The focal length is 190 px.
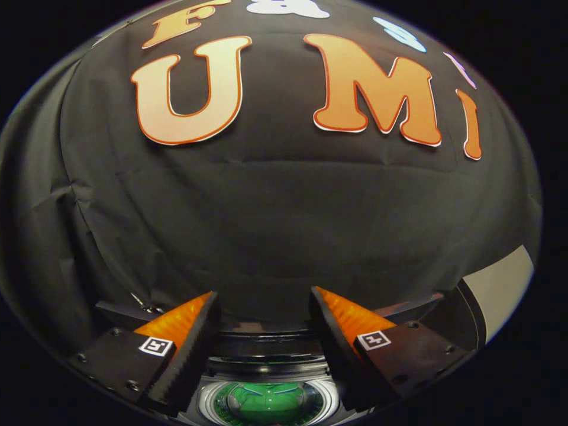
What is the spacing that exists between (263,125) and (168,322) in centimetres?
39.7

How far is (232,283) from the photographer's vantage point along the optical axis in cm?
57.4

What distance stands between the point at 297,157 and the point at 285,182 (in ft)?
0.227

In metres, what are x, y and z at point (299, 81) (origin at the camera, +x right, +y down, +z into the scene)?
(0.043, -0.315, 0.303)

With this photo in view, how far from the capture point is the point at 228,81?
29.5cm

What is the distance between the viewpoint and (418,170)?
40.4 cm

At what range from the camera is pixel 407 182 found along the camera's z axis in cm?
42.1

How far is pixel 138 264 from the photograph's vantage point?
50.0cm

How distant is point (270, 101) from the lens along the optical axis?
0.327 metres

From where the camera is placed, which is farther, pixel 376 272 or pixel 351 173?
pixel 376 272

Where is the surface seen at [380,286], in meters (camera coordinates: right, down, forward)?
(0.369, 0.306, 0.596)

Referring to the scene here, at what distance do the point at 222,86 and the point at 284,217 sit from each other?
38.1 centimetres

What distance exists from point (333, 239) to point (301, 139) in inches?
11.81

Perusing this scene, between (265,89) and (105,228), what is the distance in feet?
2.071

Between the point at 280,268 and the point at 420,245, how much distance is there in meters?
0.492

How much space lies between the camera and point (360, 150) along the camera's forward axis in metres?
0.383

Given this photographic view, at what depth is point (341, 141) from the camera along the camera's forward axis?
37.3 cm

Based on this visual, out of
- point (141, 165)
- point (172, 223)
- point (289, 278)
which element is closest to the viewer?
point (141, 165)

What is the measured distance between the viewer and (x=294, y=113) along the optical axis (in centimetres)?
34.3

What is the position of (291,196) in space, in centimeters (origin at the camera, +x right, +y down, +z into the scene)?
(1.7, -4.3, 43.7)

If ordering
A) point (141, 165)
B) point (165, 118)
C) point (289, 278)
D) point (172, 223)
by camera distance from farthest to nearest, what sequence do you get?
1. point (289, 278)
2. point (172, 223)
3. point (141, 165)
4. point (165, 118)

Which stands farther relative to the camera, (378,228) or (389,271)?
(389,271)
